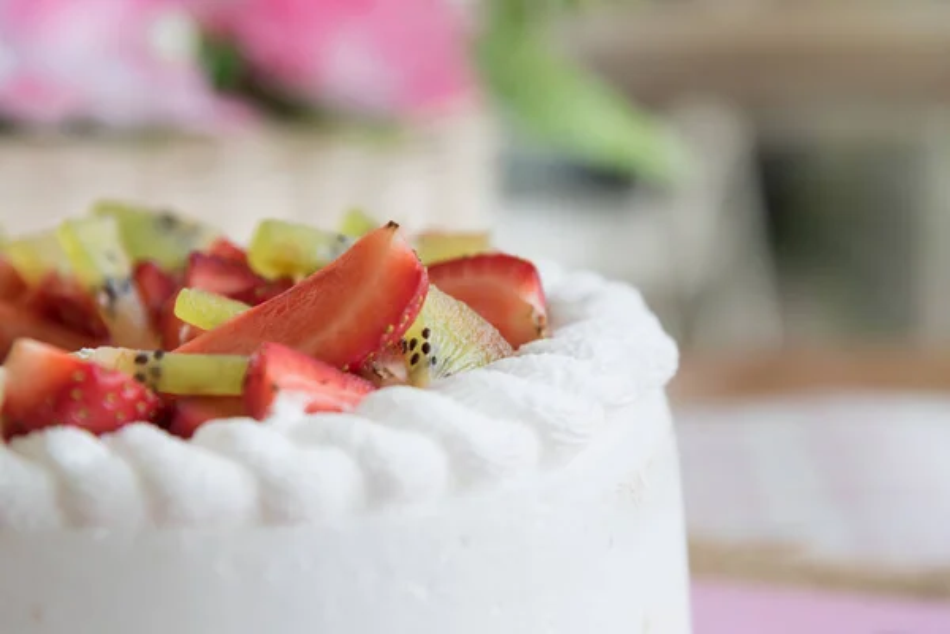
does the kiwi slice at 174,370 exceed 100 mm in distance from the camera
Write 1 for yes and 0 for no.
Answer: 1
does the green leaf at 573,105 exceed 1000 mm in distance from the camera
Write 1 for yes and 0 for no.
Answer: 0
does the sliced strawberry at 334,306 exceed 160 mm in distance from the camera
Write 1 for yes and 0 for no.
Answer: 1
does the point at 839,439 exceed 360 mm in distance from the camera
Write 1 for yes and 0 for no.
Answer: 1
